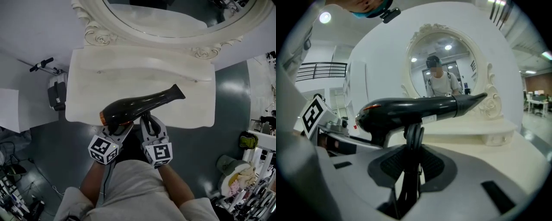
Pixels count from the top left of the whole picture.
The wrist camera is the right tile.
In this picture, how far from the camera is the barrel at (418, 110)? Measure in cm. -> 11.3 cm, roughly.
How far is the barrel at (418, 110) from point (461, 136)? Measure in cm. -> About 28.4 cm.
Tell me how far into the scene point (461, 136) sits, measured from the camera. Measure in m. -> The depth is 0.255 m.
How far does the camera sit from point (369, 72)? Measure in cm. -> Roughly 77.0 cm from the viewpoint.
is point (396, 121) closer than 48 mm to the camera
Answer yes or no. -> no
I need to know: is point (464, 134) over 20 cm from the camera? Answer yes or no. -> yes
